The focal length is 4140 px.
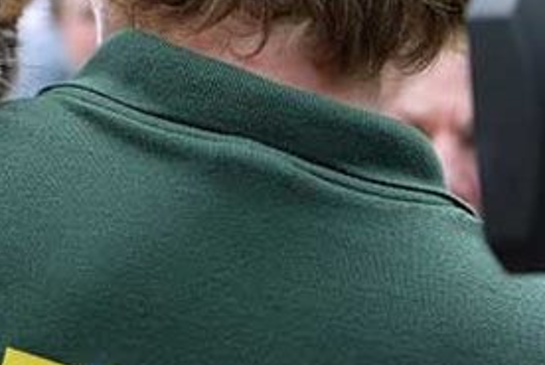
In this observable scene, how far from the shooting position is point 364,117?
4.16 m

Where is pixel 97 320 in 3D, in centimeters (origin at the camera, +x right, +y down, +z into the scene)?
(-17, 13, 400)

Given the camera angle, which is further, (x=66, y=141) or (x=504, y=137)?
(x=66, y=141)

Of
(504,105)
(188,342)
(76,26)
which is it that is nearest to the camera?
(504,105)

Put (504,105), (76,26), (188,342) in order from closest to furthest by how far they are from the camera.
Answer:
1. (504,105)
2. (188,342)
3. (76,26)

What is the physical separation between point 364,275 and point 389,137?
184mm

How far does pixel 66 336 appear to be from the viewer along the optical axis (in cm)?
399

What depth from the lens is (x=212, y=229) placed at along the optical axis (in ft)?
13.4

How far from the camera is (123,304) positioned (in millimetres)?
4010

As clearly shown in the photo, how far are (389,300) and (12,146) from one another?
0.43 metres

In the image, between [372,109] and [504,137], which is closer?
[504,137]

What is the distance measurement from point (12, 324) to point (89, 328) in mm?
75

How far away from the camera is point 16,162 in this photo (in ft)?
13.6

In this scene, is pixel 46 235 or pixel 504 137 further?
pixel 46 235

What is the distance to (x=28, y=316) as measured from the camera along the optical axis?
158 inches

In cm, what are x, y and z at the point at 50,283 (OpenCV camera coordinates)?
(-22, 10, 402)

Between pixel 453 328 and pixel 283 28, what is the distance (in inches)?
17.9

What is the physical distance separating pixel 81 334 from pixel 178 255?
133mm

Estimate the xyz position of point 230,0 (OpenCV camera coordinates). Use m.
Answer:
(-0.04, -0.19, 4.25)

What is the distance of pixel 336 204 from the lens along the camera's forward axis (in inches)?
162

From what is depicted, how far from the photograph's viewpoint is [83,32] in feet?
38.9

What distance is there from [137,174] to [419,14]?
0.43m

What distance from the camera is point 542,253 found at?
2.51 m
